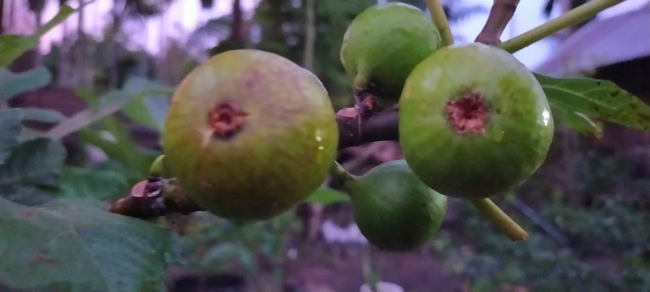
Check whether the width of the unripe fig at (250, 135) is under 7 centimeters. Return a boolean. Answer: True
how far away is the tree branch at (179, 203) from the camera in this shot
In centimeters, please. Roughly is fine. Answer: Approximately 21 centimeters
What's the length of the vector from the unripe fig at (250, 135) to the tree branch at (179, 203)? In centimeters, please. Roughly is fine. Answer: Approximately 4 centimeters
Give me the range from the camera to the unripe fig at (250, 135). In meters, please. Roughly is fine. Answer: Approximately 0.18 meters
